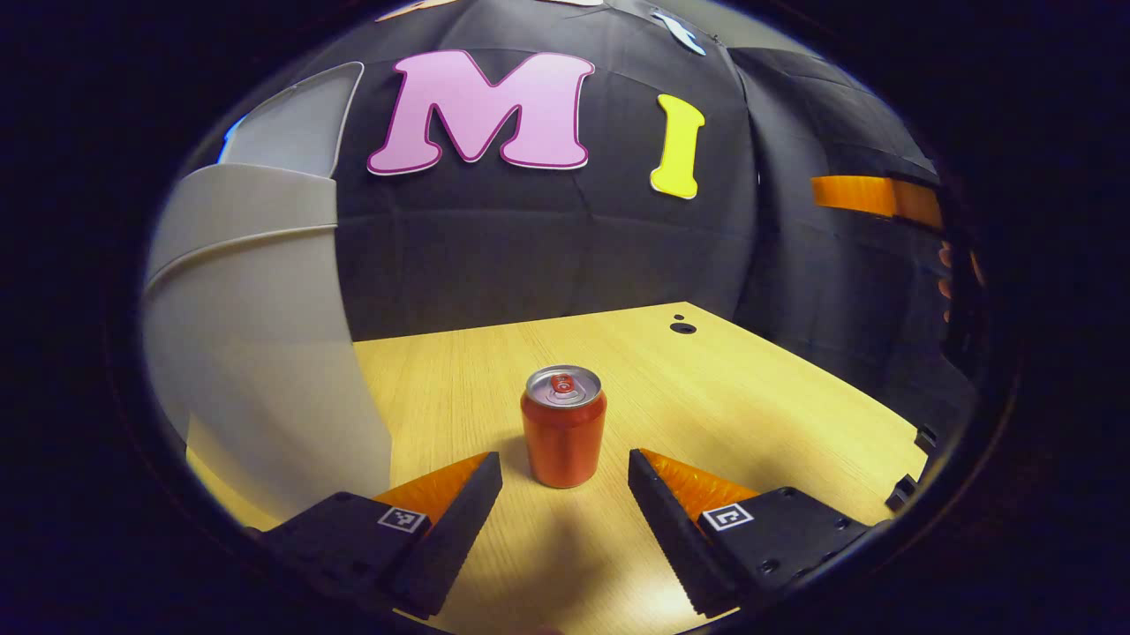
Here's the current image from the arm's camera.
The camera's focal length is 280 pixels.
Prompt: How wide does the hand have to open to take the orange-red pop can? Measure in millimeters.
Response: 61 mm

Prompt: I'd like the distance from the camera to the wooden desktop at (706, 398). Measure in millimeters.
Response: 360 mm

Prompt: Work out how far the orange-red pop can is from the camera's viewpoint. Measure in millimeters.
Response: 190 mm

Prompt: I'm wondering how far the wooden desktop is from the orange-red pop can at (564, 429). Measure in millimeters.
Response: 268 mm

